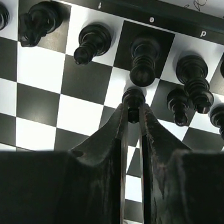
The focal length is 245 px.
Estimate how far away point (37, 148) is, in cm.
19.9
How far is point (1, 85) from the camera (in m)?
0.173
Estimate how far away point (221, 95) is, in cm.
16.2
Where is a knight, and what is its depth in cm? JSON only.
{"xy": [39, 22], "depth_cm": 13.2}
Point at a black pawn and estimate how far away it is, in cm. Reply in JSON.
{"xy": [133, 95], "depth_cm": 15.6}
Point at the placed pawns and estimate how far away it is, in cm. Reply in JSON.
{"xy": [221, 118], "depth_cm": 16.3}
